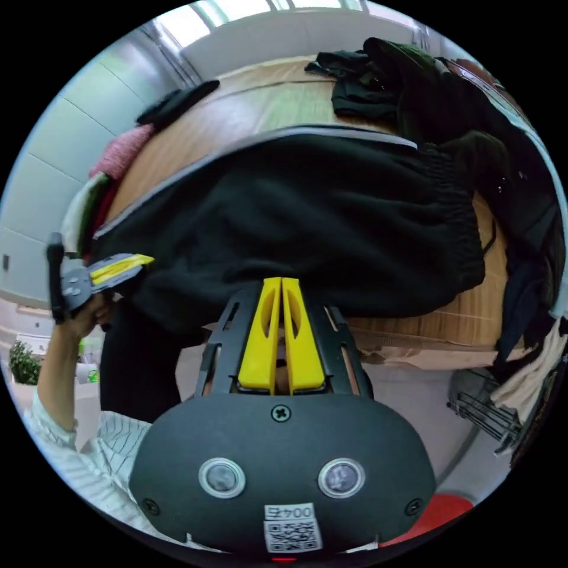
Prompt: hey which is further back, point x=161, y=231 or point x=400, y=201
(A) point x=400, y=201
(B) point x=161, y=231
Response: B

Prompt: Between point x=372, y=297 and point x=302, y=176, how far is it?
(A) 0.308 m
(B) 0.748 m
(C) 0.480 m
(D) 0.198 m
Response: D

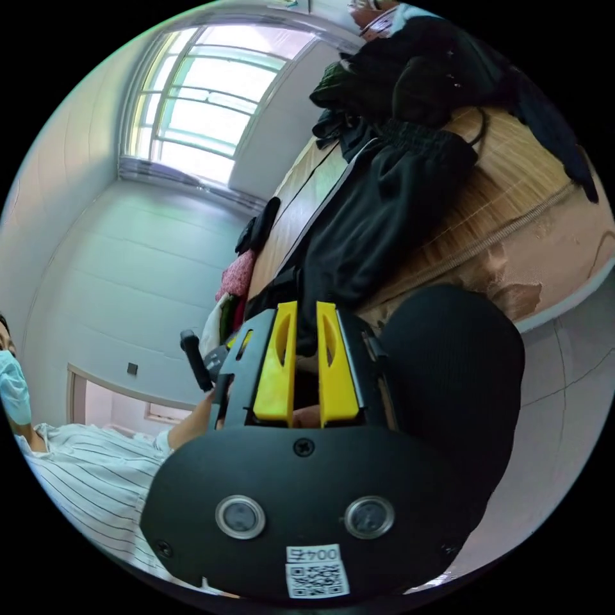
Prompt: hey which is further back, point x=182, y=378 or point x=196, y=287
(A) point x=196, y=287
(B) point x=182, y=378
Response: A

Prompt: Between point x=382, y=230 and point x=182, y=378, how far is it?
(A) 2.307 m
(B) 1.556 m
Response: A

